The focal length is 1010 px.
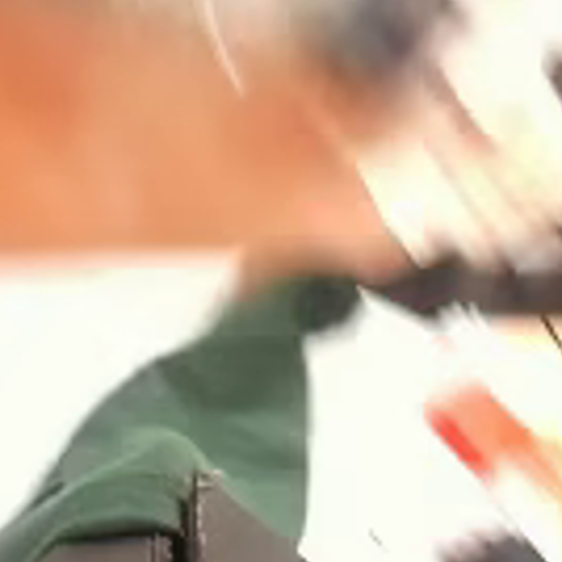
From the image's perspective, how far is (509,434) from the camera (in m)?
1.701

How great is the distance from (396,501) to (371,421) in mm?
142

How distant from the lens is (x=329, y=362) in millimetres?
1422

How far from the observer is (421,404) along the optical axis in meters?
1.546

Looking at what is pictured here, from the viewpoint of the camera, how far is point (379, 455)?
1336mm

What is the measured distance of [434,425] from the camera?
152.3 centimetres

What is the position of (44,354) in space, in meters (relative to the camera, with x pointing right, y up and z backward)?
(-0.234, -0.072, -0.981)

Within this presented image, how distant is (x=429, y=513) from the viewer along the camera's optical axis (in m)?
1.313

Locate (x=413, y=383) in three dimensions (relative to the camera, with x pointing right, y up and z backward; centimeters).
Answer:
(20.4, -16.0, -158.1)

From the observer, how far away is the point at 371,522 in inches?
47.08

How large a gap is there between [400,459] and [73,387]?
549 millimetres

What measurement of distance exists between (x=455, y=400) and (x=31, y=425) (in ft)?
2.975

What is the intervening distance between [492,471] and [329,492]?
1.502 ft

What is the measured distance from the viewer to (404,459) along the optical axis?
4.513 ft

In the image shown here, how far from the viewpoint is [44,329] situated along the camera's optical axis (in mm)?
1008

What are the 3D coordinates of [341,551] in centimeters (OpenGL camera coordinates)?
(6.8, -29.9, -110.5)

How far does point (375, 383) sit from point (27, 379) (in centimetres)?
66.8
